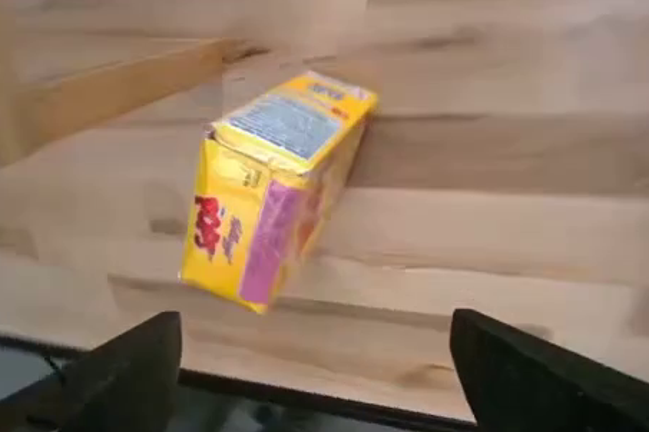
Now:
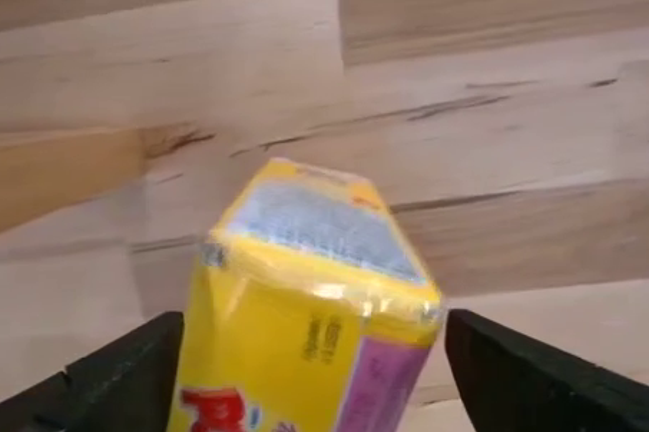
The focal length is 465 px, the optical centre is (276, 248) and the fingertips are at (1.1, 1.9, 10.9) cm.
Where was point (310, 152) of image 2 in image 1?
[338, 68]
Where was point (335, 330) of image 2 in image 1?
[258, 175]
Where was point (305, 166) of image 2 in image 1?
[322, 80]
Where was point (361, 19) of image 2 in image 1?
out of view
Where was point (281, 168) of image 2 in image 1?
[300, 81]
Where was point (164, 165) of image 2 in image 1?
[235, 68]
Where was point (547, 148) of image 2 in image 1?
[522, 82]
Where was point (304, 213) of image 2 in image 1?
[273, 117]
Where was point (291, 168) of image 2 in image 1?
[306, 81]
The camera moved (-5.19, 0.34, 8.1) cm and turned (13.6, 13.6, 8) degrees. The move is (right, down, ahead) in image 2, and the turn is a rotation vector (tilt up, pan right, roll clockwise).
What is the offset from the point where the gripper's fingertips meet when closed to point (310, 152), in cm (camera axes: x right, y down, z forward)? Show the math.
Same point in image 1: (338, 68)
Lens distortion: small
With the camera's turn undone = (338, 68) rotated by (-13.6, -13.6, -8) degrees = (210, 187)
Shift in x = 210 − 310 = -100 px
Pixels from centre = 210 − 276 = -66 px
Depth = (focal length × move right − pixels from centre × move ahead) ÷ shift = (465 × (-5.19) − (-66) × 8.1) ÷ (-100) = (-2413.35 − (-534.6)) ÷ (-100) = -1878.75 ÷ (-100) = 18.8 cm
Right of the camera = (x − centre x) × depth ÷ focal length = (310 − 276) × 18.8 ÷ 465 = 1.4 cm
Down from the camera = (y − centre y) × depth ÷ focal length = (152 − 248) × 18.8 ÷ 465 = -3.9 cm
From the fingertips = (right, down, depth) − fingertips = (1.4, -3.9, 18.8) − (1.1, 1.9, 10.9) = (0.3, -5.8, 7.9) cm
Between the fingers? no
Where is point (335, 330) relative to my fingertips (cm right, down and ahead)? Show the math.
Same point in image 1: (258, 175)
Lens distortion: small
With the camera's turn undone = (258, 175) rotated by (-13.6, -13.6, -8) degrees = (142, 297)
Shift in x = 142 − 335 = -193 px
Pixels from centre = 142 − 276 = -134 px
Depth = (focal length × move right − pixels from centre × move ahead) ÷ shift = (465 × (-5.19) − (-134) × 8.1) ÷ (-193) = (-2413.35 − (-1085.4)) ÷ (-193) = -1327.95 ÷ (-193) = 6.9 cm
Right of the camera = (x − centre x) × depth ÷ focal length = (335 − 276) × 6.9 ÷ 465 = 0.9 cm
Down from the camera = (y − centre y) × depth ÷ focal length = (330 − 248) × 6.9 ÷ 465 = 1.2 cm
From the fingertips = (right, down, depth) − fingertips = (0.9, 1.2, 6.9) − (1.1, 1.9, 10.9) = (-0.2, -0.7, -4.0) cm
Between the fingers? no
